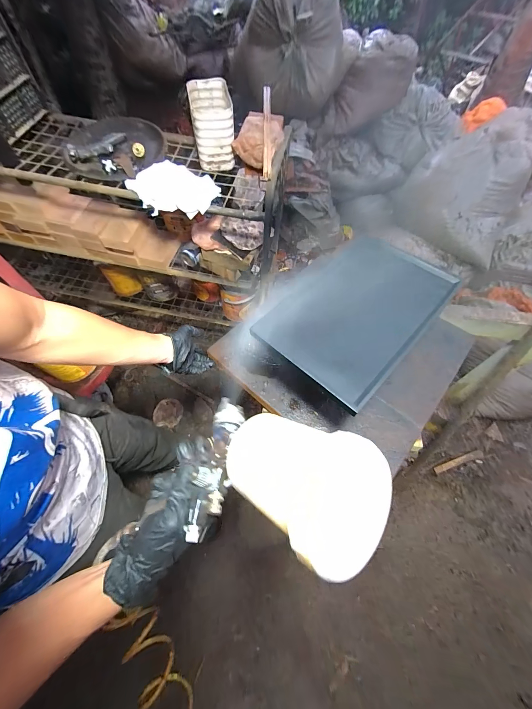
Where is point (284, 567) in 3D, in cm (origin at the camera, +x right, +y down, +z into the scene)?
(7.7, 88.0, 110.8)

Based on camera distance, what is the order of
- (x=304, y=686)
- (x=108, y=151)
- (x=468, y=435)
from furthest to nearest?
1. (x=468, y=435)
2. (x=304, y=686)
3. (x=108, y=151)

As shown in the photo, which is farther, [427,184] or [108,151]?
[427,184]

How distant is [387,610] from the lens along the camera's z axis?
3.431 feet

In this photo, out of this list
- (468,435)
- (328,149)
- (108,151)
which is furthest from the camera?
(328,149)

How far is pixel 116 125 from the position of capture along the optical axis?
892mm

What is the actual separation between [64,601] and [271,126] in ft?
3.522

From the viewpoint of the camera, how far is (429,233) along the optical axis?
1827mm

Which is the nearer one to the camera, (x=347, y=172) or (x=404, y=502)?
(x=404, y=502)

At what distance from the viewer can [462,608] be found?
1032mm

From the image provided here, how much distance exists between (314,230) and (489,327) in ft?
4.913

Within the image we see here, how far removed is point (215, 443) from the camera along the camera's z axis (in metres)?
0.324

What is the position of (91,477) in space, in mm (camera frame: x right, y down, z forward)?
(-315, 222, 483)

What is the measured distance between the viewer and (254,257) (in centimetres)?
95.6

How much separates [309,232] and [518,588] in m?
2.207

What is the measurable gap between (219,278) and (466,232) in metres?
1.652

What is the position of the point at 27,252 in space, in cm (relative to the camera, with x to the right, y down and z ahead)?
(-121.0, -51.9, 136.2)

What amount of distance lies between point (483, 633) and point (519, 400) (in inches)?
42.73

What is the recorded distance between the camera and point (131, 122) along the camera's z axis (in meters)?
0.894

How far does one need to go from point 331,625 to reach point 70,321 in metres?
1.426

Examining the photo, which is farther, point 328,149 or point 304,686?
point 328,149

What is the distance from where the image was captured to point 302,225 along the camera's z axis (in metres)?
2.010

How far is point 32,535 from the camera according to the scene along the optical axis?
363 mm
